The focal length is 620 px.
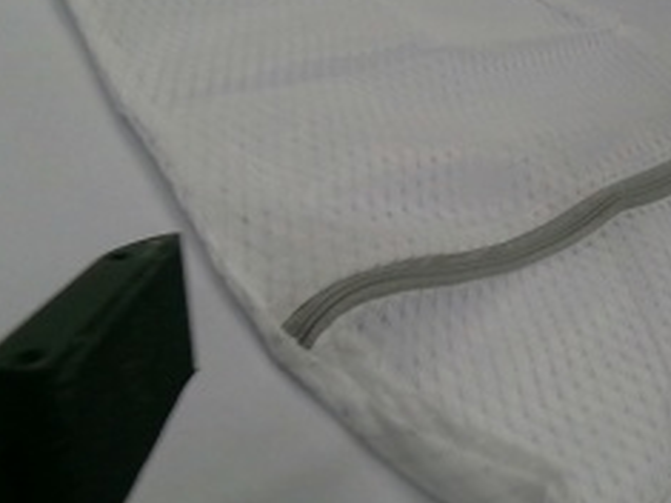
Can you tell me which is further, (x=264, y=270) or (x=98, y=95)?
(x=98, y=95)

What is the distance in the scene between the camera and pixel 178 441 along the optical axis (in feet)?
0.502

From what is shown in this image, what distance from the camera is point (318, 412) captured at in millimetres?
164

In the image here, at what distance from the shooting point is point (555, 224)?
229 mm

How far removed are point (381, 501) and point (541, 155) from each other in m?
0.168

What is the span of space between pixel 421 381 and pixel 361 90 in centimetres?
14.4

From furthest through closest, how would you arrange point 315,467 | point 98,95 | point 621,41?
point 621,41
point 98,95
point 315,467

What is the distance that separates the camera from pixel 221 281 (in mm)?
188

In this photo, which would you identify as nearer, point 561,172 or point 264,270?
point 264,270

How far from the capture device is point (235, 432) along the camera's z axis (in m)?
0.157

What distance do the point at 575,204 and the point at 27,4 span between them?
23.9cm

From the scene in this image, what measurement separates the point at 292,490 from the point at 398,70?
201 millimetres

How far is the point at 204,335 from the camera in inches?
6.86

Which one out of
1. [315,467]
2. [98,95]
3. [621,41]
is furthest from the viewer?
[621,41]

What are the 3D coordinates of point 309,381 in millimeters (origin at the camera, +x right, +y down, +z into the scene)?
(-7, 35, 167)

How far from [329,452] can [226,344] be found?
0.136ft

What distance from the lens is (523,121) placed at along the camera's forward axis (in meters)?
0.278

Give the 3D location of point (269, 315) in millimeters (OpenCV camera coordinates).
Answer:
(-18, 18, 178)

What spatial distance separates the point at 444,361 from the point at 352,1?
22.0cm

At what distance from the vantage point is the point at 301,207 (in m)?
0.211

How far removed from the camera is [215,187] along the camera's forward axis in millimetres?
211

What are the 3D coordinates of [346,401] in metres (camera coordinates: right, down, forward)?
(0.003, 0.040, 0.163)
